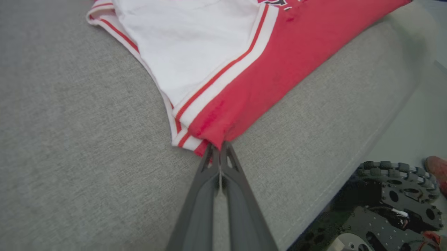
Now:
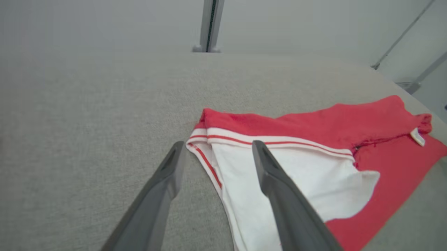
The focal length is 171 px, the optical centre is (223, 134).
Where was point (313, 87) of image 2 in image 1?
out of view
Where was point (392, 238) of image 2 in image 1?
[327, 69]
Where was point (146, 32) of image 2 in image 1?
out of view
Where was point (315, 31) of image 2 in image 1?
out of view
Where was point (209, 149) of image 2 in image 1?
[111, 15]
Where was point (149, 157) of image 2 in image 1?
[40, 39]
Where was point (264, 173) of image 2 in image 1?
on the gripper
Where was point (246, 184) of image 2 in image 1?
[158, 36]
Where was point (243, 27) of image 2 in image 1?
out of view
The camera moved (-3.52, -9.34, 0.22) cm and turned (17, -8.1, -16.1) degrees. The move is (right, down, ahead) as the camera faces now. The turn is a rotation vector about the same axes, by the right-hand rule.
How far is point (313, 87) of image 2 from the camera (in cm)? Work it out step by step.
Same point in image 1: out of view, so can't triangulate
Depth by eye: about 32.2 cm
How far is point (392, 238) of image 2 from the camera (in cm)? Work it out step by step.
Same point in image 1: (327, 69)
Lens distortion: too large to triangulate
Depth by eye: about 17.2 cm
